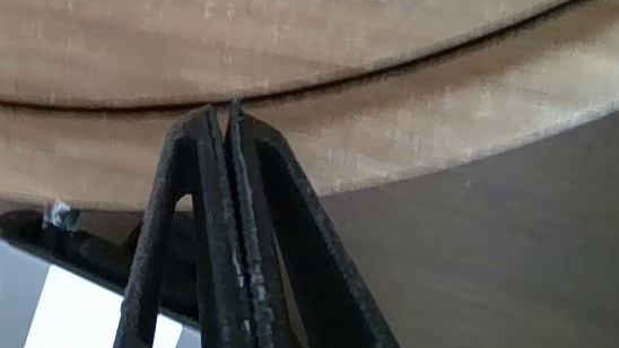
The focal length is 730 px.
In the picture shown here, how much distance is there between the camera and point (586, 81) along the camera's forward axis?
0.123m

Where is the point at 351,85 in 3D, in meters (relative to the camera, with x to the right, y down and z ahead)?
(0.007, -0.015, 0.130)

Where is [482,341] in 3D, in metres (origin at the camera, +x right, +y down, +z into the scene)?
(0.168, 0.169, 0.792)

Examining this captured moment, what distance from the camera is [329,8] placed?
0.418ft

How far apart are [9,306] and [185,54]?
0.472 metres

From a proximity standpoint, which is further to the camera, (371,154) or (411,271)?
(411,271)

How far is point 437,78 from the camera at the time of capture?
125mm

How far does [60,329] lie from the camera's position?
53.5 cm

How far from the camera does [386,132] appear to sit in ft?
0.415

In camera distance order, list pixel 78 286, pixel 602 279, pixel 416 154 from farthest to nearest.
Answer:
pixel 602 279, pixel 78 286, pixel 416 154

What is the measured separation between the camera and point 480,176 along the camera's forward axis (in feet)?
2.501

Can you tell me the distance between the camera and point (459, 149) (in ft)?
0.416

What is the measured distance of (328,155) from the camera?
12.8cm

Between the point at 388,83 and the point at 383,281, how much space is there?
0.683 m

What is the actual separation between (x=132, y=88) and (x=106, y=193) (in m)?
0.021

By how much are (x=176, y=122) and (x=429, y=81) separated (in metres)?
0.042

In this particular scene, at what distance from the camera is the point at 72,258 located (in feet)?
1.757

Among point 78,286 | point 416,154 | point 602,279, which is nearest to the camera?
point 416,154

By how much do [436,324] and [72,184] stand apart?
69.8 centimetres

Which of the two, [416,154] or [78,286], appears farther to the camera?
[78,286]

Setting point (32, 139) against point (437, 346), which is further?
point (437, 346)

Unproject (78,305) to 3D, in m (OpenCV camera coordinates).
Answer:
(-0.173, 0.100, 0.529)

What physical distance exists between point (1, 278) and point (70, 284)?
0.195ft
